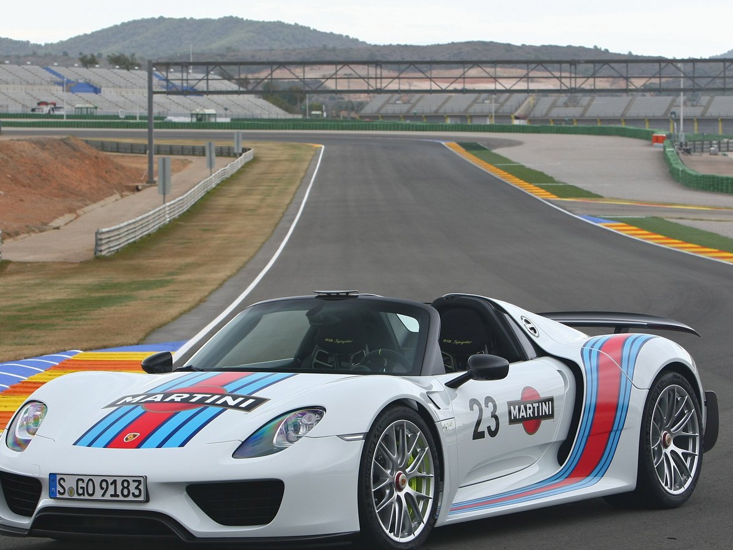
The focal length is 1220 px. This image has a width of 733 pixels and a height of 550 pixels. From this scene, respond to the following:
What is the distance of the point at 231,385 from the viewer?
621 centimetres

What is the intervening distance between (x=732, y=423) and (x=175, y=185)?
185ft

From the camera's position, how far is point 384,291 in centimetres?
2292

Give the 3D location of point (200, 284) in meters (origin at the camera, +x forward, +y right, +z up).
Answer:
(26.46, -3.63, -0.20)

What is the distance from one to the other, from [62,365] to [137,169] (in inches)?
2496

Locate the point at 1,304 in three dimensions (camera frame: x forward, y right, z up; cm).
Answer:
(2303, -695, -55)

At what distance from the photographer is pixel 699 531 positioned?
6.44 metres

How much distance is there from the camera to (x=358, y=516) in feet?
18.3

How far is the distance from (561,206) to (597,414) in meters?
43.6

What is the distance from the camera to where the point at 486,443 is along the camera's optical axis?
653 centimetres

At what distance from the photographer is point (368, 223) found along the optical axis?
141ft

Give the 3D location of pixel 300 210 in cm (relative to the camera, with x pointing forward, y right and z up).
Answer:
(5026, -271, 265)

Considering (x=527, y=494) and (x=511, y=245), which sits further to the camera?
(x=511, y=245)

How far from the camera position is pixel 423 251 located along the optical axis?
108 ft

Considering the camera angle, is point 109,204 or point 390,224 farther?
point 109,204

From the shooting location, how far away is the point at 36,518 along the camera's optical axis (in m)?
5.64

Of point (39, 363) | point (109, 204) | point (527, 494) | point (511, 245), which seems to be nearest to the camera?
point (527, 494)

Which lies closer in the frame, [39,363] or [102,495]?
[102,495]

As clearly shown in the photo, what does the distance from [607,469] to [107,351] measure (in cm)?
941

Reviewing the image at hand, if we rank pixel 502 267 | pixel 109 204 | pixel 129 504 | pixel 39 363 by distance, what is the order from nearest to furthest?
pixel 129 504
pixel 39 363
pixel 502 267
pixel 109 204

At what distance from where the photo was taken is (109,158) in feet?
245

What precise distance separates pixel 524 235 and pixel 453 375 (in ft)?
102

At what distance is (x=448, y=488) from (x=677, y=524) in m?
1.41
